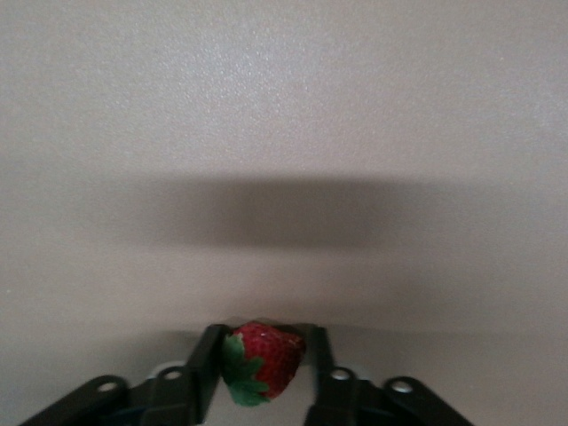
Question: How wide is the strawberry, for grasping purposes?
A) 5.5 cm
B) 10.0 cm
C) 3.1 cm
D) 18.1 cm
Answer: C) 3.1 cm

